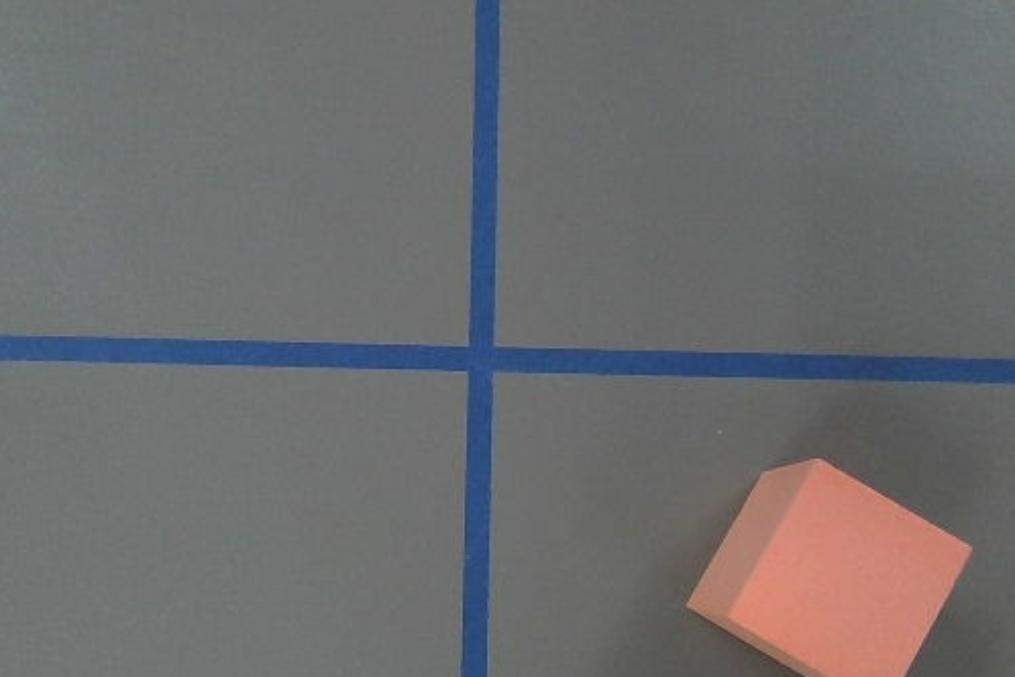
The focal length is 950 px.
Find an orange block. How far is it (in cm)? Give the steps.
Position in the image: (830, 574)
Endpoints: (735, 522), (926, 632)
Size in the image = √((926 − 735)² + (632 − 522)²) = 220 px
Physical size ≈ 7.5 cm
Depth = focal length × physical size ÷ size in the image = 950 × 7.5 ÷ 220 = 32.4 cm
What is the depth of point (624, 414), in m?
0.38
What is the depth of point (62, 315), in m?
0.38
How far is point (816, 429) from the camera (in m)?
0.38
